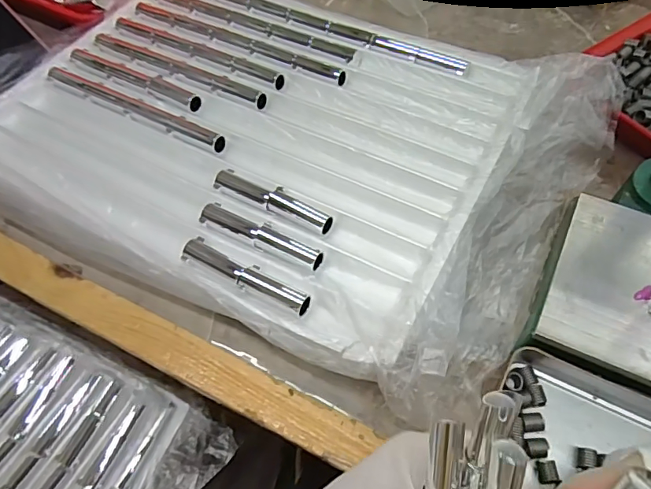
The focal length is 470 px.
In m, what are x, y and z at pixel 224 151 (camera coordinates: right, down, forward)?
(-0.082, -0.078, 0.407)

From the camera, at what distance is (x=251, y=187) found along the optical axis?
37.7cm

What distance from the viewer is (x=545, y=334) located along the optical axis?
27.5 cm

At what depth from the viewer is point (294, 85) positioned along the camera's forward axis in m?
0.442

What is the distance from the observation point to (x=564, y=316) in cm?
27.7

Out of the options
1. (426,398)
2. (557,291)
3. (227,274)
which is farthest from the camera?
(227,274)

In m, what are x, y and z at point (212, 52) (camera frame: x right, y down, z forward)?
(-0.105, -0.183, 0.466)

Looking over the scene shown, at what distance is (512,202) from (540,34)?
0.852 ft

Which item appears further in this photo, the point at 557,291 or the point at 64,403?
the point at 64,403

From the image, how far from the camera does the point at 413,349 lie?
10.50 inches

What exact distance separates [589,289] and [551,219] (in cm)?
7.8

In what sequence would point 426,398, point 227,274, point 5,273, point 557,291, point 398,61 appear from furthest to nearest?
point 398,61, point 5,273, point 227,274, point 557,291, point 426,398

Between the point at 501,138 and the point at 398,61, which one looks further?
the point at 398,61

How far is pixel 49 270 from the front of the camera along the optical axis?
0.366m

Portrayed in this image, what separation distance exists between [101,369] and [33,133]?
0.227 metres

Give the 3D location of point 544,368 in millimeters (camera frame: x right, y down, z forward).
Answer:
(150, 84, 304)

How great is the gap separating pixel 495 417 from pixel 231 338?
0.223 m

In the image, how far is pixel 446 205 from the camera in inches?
13.68

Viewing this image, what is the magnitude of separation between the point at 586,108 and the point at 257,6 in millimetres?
342

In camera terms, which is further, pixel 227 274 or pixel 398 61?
pixel 398 61

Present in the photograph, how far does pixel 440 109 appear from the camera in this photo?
406 mm

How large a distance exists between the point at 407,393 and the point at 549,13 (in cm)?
48.4

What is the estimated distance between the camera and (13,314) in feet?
1.746
